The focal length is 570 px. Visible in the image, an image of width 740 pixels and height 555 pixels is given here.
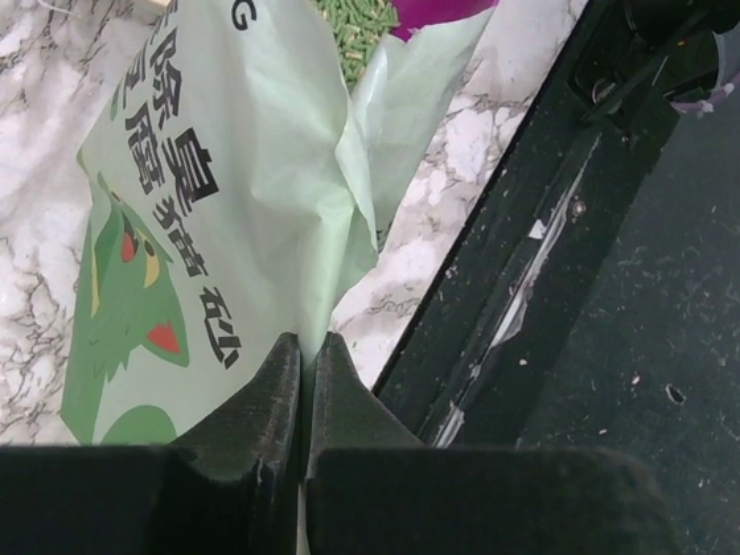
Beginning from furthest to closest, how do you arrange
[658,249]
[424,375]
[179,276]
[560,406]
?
[658,249], [560,406], [424,375], [179,276]

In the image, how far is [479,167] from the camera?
44.4cm

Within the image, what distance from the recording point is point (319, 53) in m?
0.13

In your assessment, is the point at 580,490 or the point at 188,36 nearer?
the point at 580,490

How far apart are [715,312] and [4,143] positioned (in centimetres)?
58.8

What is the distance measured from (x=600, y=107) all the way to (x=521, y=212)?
0.375 ft

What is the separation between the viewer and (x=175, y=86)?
0.540 feet

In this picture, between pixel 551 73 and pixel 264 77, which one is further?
pixel 551 73

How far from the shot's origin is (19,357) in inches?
12.68

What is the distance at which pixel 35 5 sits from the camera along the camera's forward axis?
32.3cm

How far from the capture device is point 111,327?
0.23 metres

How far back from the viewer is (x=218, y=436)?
81 millimetres

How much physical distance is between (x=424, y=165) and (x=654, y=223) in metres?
0.23

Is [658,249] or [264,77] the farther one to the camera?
[658,249]

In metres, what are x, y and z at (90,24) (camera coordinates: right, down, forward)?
(-0.169, -0.153, 0.334)

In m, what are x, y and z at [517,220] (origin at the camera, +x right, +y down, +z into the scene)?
(0.116, -0.045, 0.459)

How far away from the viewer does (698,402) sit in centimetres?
53.8

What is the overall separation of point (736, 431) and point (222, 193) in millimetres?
584

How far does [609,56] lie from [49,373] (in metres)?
0.48

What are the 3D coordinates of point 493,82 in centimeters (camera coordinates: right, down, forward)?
(9.5, -15.1, 44.8)

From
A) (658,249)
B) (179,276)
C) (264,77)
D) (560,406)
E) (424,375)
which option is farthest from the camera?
(658,249)

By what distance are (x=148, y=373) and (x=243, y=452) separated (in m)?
0.15

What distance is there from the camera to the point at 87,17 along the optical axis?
0.33m
